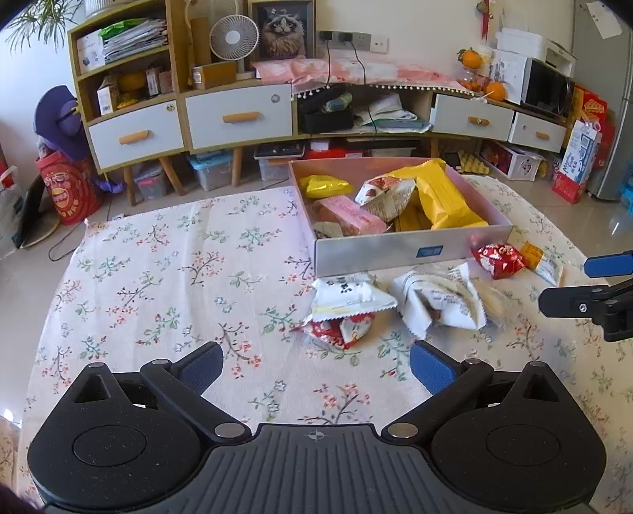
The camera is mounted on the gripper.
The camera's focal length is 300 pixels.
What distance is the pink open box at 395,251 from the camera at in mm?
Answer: 293 millimeters or so.
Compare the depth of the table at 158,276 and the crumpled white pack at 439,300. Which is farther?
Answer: The table is the farther one.
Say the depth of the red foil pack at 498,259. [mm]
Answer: Estimated at 283 millimeters.
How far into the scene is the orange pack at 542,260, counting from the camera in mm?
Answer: I'd estimate 309 millimeters.
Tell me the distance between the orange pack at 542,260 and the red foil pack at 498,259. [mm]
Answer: roughly 102 millimeters
